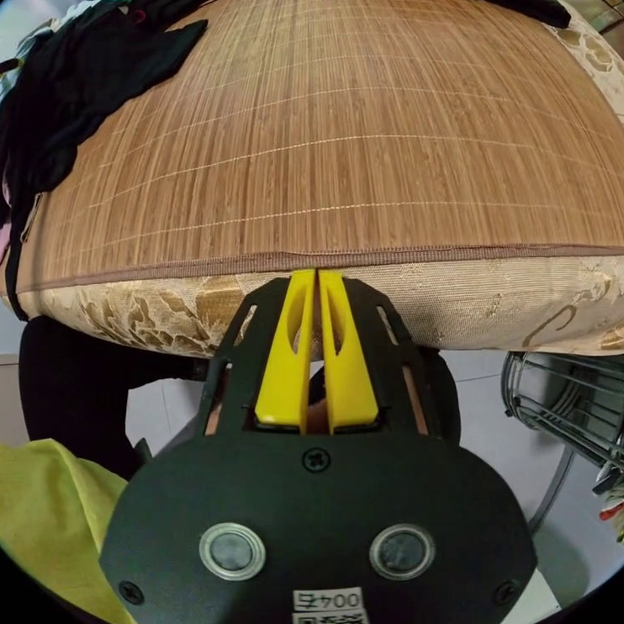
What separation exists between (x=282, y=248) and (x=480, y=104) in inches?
9.51

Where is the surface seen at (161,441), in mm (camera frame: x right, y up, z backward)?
(-700, -624, -887)

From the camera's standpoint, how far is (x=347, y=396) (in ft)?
0.23

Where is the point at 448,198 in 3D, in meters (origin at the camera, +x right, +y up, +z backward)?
(0.102, 0.081, -0.142)

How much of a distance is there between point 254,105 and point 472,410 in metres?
0.92

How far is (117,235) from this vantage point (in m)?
0.20

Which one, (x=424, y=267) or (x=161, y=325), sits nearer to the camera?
(x=424, y=267)

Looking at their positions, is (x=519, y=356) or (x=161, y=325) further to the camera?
(x=519, y=356)

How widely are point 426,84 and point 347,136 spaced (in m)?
0.11

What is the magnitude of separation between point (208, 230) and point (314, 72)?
0.20 meters

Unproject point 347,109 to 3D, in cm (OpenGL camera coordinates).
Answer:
(3.0, 17.5, -15.4)

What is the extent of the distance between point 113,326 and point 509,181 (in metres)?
0.44

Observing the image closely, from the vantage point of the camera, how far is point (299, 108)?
0.16 m

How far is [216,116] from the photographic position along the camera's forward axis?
0.18 m

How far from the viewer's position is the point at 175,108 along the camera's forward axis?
19.3cm

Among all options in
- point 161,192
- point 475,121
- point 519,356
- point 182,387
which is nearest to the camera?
point 475,121

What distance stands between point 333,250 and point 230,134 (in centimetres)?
16.1

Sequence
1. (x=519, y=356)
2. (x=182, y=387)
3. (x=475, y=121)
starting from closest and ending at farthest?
1. (x=475, y=121)
2. (x=519, y=356)
3. (x=182, y=387)

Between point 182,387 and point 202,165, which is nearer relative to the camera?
point 202,165

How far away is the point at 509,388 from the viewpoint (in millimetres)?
567

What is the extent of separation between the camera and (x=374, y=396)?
6.8cm

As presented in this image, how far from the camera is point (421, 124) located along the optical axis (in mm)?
143

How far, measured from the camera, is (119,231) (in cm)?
20.4
